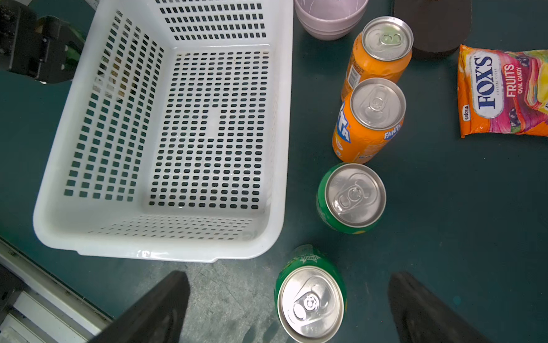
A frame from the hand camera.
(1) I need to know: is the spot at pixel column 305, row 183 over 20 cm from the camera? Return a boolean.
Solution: True
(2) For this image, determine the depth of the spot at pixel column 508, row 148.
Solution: 29.7 cm.
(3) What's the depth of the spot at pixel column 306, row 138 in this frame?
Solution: 33.5 cm.
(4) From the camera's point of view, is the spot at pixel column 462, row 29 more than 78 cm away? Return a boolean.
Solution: False
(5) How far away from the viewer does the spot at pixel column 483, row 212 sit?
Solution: 28.3 cm.
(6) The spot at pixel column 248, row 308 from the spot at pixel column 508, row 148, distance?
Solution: 43.6 cm.
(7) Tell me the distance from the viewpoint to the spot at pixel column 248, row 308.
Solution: 29.3 cm.
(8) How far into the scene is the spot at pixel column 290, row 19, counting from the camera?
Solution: 25.8 cm.
